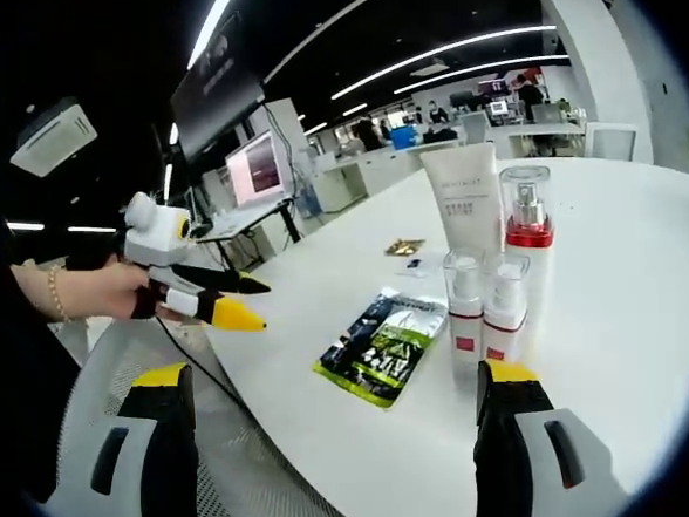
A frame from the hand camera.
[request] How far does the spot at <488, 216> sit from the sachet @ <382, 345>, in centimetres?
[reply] 17.9 cm
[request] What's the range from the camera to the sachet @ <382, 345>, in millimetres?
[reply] 268 mm
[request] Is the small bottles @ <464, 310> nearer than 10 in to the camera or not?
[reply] Yes
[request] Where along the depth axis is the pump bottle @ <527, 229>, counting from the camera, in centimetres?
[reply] 13.6 cm
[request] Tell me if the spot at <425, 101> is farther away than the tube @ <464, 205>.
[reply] Yes
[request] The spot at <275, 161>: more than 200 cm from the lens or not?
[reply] No
